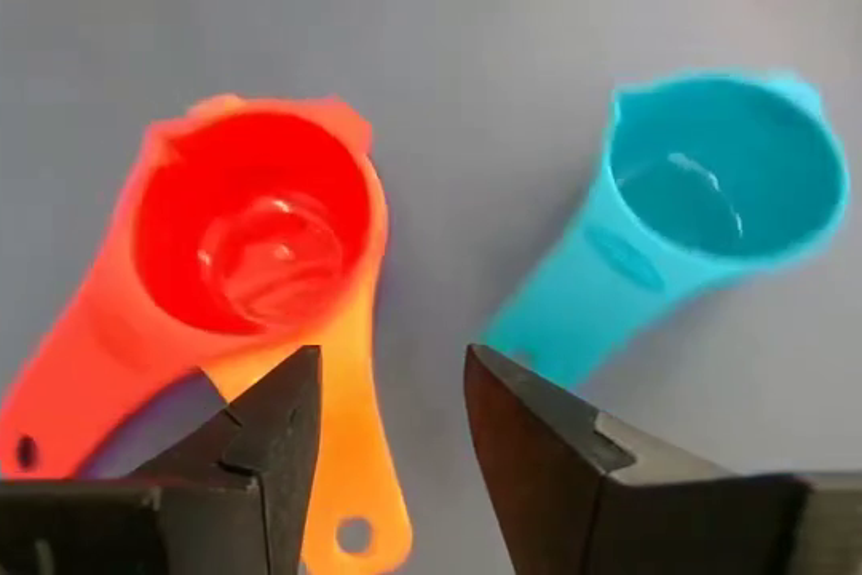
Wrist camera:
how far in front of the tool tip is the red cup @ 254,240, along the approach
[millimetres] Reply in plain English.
The forward distance from the fingertips along the approach axis to the red cup @ 254,240 is 75 mm.

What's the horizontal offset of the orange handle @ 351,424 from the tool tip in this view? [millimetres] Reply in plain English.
To be in line with the orange handle @ 351,424, the fingertips should slide 11 mm left.

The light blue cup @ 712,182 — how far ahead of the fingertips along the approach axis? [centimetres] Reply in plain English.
The axial distance from the jaws to the light blue cup @ 712,182 is 9.0 cm.

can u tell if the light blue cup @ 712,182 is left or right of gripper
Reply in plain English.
Relative to my fingers, the light blue cup @ 712,182 is on my right.

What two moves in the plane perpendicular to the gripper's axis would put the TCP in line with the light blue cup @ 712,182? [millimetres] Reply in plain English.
The in-plane displacement from the gripper axis to the light blue cup @ 712,182 amounts to 116 mm right and 27 mm up.

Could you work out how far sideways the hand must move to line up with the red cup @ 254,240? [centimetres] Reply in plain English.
The left/right displacement of the red cup @ 254,240 relative to the tool tip is 4.5 cm left.

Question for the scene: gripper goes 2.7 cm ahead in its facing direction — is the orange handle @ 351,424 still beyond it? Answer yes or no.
no

